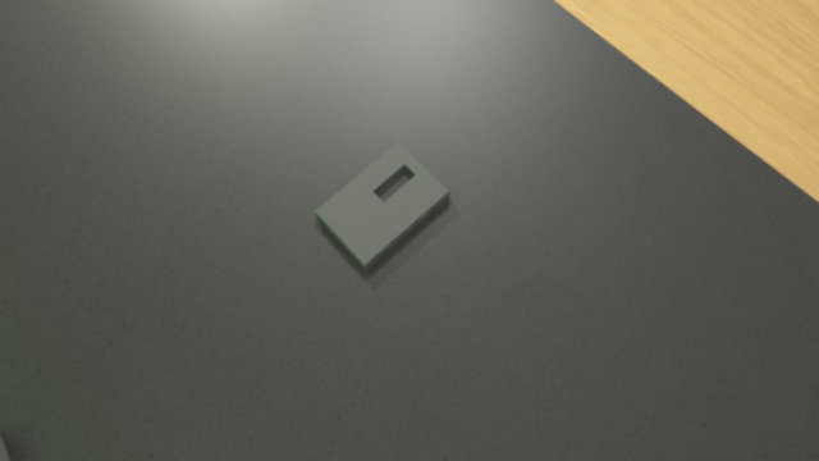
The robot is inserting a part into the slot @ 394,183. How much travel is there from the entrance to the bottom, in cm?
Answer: 0.6
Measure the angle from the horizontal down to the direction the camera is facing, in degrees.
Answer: 73
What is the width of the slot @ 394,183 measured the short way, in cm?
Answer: 0.9
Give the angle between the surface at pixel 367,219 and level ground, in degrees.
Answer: 0
